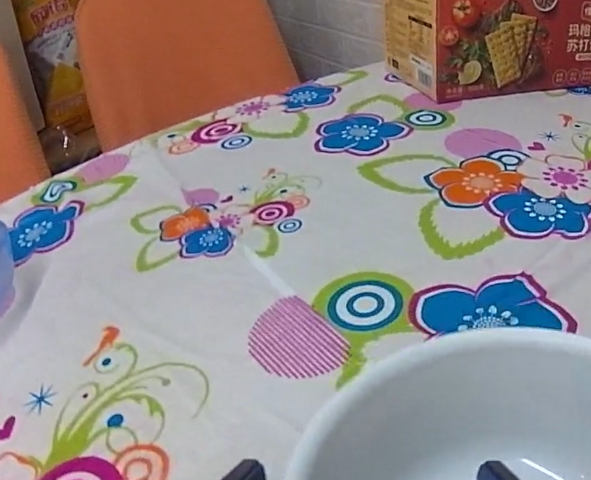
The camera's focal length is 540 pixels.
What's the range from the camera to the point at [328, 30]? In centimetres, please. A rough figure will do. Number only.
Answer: 107
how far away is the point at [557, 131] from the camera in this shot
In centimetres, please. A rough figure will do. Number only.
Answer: 43
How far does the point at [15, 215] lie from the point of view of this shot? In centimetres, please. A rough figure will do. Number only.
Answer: 44
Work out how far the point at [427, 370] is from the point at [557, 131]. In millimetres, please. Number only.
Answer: 371
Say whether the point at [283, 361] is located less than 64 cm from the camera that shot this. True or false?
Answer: true
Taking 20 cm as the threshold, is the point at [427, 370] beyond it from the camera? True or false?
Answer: false
